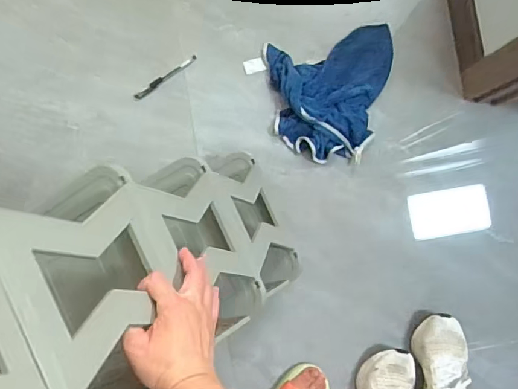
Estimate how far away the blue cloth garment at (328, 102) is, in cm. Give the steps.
Edge pixels: (355, 29), (355, 160)
Real span across the view ≈ 26.2 cm
Apparent span = 160 - 29 = 131 px
Focal length ≈ 440 px
Depth = focal length × real span / apparent span = 440 × 26.2 / 131 = 88.0 cm
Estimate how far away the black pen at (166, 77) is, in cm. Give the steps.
Edge pixels: (135, 98), (195, 55)
Real span across the view ≈ 15.0 cm
Apparent span = √((195 - 135)² + (98 - 55)²) = 74 px
Depth = focal length × real span / apparent span = 440 × 15.0 / 74 = 89.2 cm
